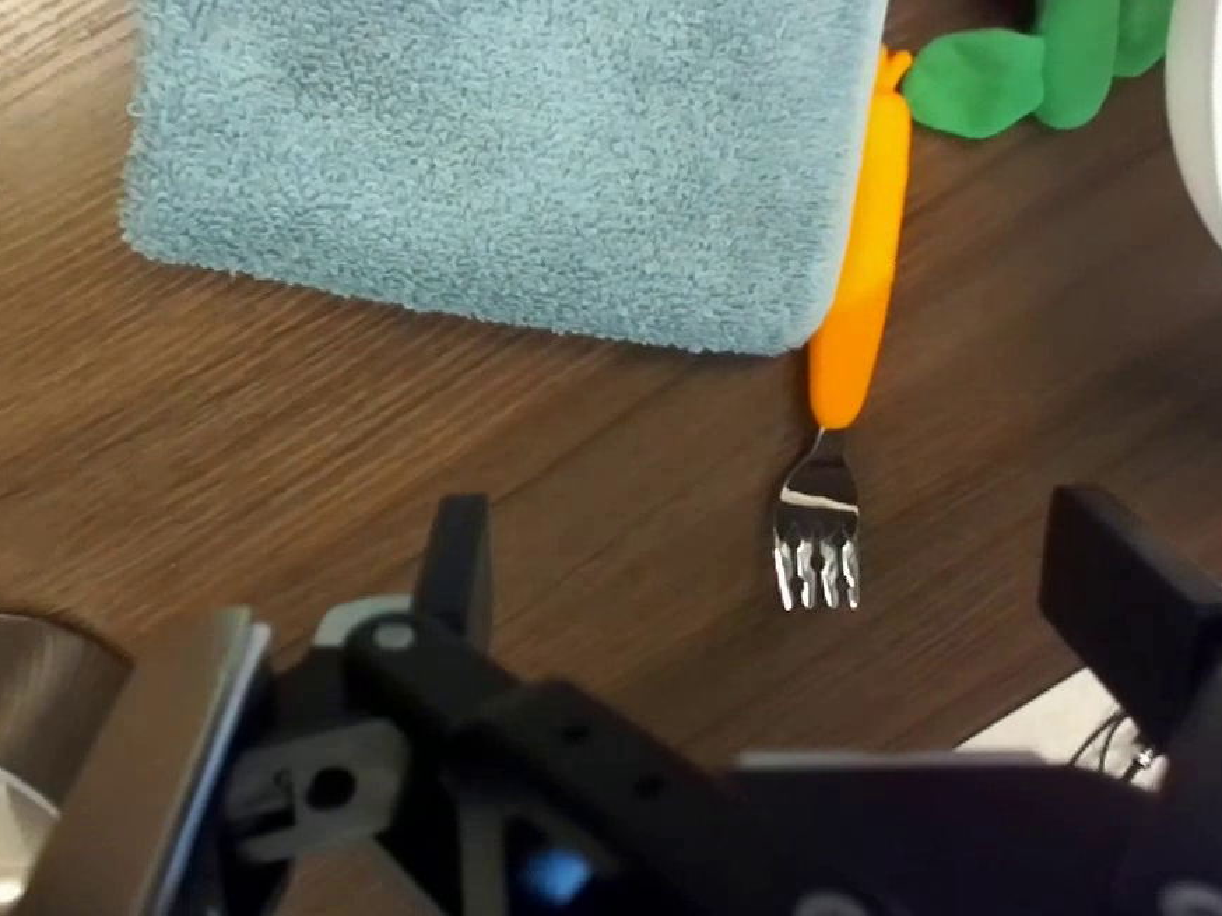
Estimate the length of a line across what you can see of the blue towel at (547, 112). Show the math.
True size ≈ 16.6 cm
Endpoints: (138, 84), (862, 134)
Size in the image = √((862 - 138)² + (134 - 84)²) = 726 px
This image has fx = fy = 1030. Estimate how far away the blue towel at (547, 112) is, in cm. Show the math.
Distance = focal length × true size / size in the image = 1030 × 16.6 / 726 = 23.6 cm
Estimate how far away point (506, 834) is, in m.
0.097
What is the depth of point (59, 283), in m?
0.249
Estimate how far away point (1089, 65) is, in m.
0.263
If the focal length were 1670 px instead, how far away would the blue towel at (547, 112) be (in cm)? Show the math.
Distance = focal length × true size / size in the image = 1670 × 16.6 / 726 = 38.2 cm
